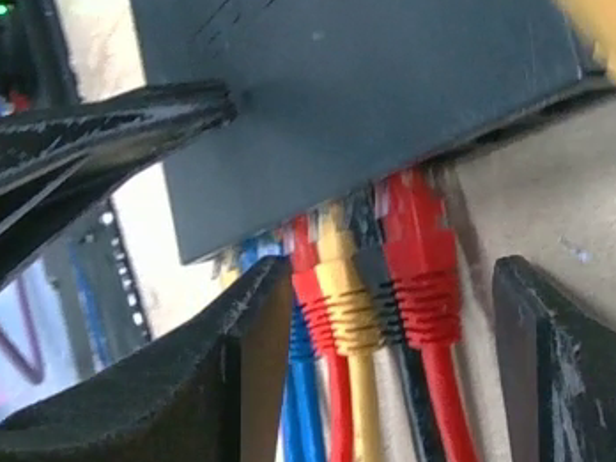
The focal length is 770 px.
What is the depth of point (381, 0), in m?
0.136
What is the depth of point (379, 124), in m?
0.142
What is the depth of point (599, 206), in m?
0.134
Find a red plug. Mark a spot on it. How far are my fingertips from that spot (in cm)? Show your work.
Where the fingertips would meet: pixel (392, 326), depth ≈ 14.8 cm
Red plug: pixel (416, 231), depth ≈ 15.2 cm
Ahead = object depth - fingertip depth = 15.2 - 14.8 = 0.4 cm
Right of the fingertips ≈ 0.5 cm
Down from the fingertips ≈ -1.8 cm
Distance = √(ahead² + right² + down²) = √(0.4² + 0.5² + (-1.8)²) = 1.9 cm
